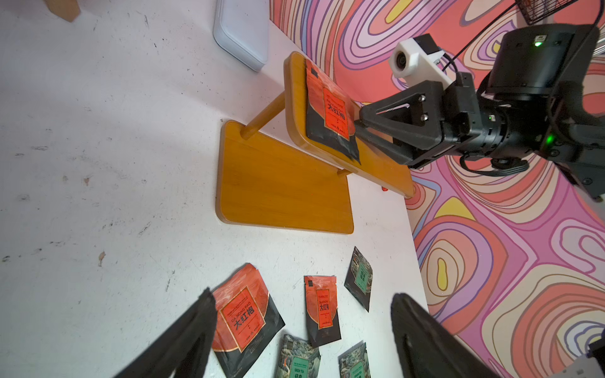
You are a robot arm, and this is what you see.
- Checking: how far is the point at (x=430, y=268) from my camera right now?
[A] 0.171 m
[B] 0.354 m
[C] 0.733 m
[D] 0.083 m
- C
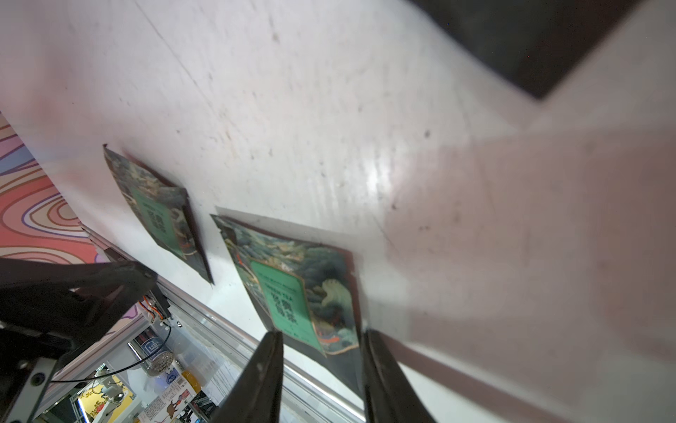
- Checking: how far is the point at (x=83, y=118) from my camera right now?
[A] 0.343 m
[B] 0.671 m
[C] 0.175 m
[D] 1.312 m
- C
